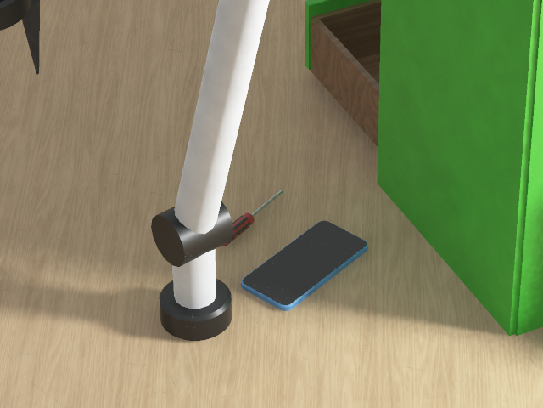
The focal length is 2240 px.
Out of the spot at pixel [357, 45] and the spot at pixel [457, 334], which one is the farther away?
spot at pixel [357, 45]
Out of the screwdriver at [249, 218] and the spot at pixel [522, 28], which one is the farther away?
screwdriver at [249, 218]
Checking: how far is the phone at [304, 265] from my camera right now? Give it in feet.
8.2
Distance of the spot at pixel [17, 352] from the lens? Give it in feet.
7.9
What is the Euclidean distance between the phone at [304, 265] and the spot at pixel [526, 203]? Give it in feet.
1.0
